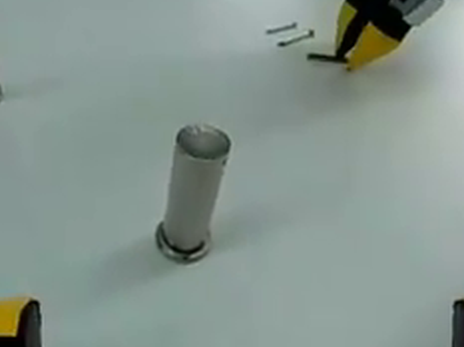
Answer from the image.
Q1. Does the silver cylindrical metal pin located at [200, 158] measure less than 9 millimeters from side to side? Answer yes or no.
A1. no

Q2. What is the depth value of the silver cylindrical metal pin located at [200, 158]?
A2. 5.7 inches

